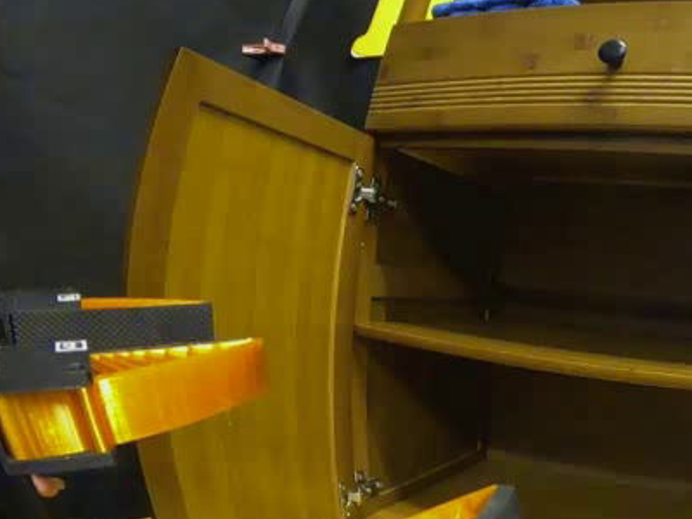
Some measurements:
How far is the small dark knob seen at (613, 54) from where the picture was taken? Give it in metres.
It's 0.409 metres away.
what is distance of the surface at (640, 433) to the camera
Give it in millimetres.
716 millimetres from the camera.
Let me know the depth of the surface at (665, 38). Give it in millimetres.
396 millimetres or so.
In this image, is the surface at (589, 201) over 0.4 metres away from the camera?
Yep
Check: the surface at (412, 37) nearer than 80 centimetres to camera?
Yep
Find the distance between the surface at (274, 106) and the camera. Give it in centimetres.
47.5 centimetres from the camera.
